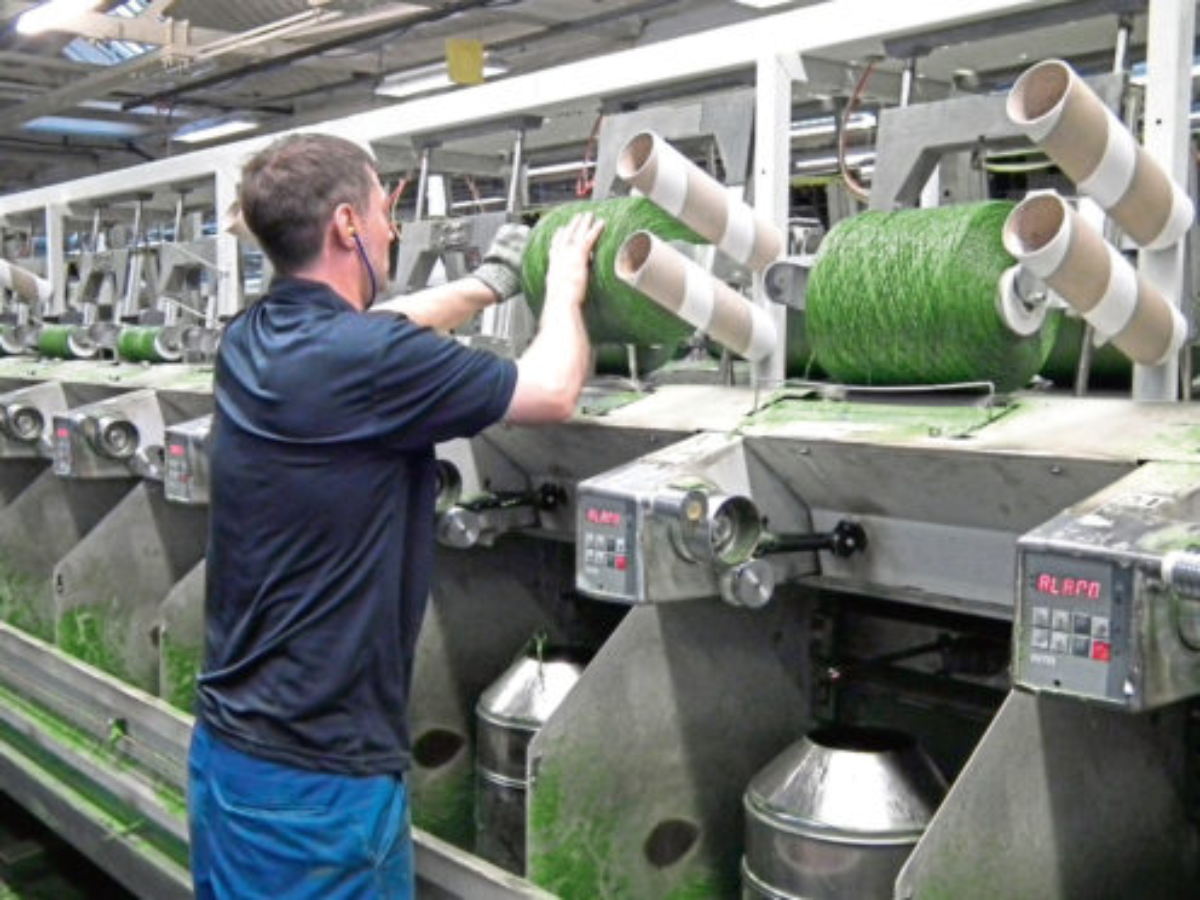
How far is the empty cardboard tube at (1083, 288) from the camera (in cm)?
143.1
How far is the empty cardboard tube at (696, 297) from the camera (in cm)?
184.2
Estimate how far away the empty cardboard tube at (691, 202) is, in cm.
182.9
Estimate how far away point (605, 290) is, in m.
2.03
